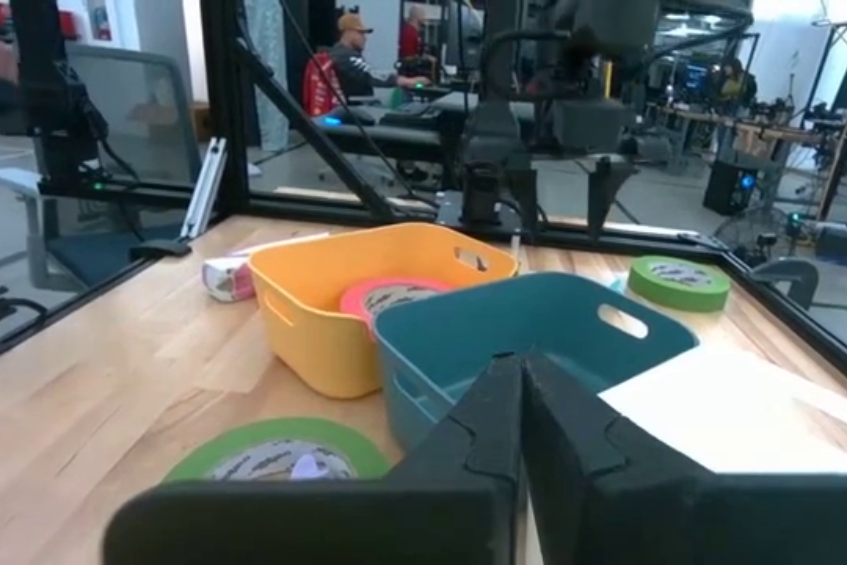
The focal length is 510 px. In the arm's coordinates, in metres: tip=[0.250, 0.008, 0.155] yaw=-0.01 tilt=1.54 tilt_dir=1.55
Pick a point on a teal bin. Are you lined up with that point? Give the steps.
Teal bin: at (546, 311)
Going straight down, the gripper lands: below the picture
Error right in the picture: about 0.068 m
Error up in the picture: about 0.306 m
Picture right, in the arm's axes = (cos(yaw), sin(yaw)) = (cos(-0.01), sin(-0.01)) = (1.000, -0.010)
Picture up, in the arm's axes = (-sin(yaw), cos(yaw)) = (0.010, 1.000)
Move = error right * picture right + error up * picture up = 0.068 * (1.000, -0.010) + 0.306 * (0.010, 1.000) = (0.071, 0.305) m
New position = tip + move = (0.250, 0.008) + (0.071, 0.305) = (0.321, 0.313) m
Distance to move = sqrt(0.071^2 + 0.305^2) = 0.313 m
Lined up (within 0.02 m)? 0.313 >= 0.02, so no
